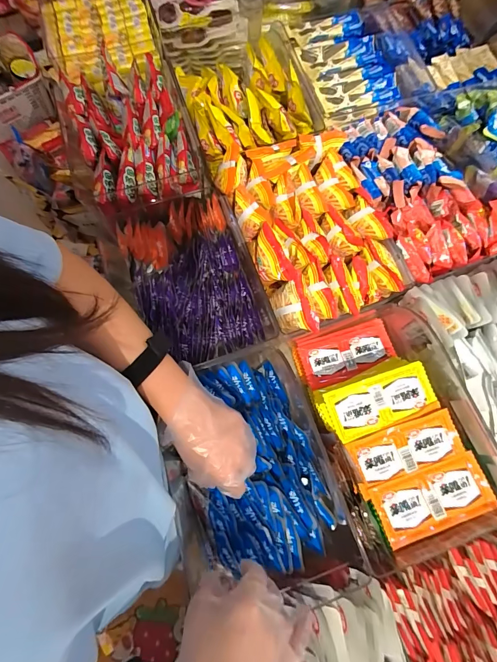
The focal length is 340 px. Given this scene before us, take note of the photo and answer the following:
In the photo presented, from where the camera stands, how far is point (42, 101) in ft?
4.40

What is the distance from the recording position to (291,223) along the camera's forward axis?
18.36 inches

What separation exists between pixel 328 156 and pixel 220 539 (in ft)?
1.79

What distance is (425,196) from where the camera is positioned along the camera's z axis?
54.0 centimetres

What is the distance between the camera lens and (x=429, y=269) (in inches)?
18.43

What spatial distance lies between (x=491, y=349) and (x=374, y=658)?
38.2cm

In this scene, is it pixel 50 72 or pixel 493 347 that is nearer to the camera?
pixel 493 347

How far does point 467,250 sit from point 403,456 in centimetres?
30.2

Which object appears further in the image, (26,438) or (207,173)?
(207,173)

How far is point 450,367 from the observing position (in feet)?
1.51

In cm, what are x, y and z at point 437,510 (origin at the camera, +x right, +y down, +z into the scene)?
(22.7, 21.5, 43.6)

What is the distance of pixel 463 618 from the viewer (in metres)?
0.40

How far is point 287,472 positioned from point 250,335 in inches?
7.61

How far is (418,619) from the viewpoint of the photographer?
1.255 feet

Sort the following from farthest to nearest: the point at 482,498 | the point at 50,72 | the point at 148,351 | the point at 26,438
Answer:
the point at 50,72
the point at 482,498
the point at 148,351
the point at 26,438

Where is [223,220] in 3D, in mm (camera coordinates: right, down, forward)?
(-41, -181, 540)

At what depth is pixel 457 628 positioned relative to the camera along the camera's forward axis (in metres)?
0.39

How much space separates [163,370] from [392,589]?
1.128ft

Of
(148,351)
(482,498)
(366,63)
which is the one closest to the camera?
(148,351)

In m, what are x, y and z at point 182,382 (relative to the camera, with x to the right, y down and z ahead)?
(-0.072, 0.054, 0.368)

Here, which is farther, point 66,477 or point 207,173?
point 207,173

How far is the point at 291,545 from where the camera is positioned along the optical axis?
1.489ft
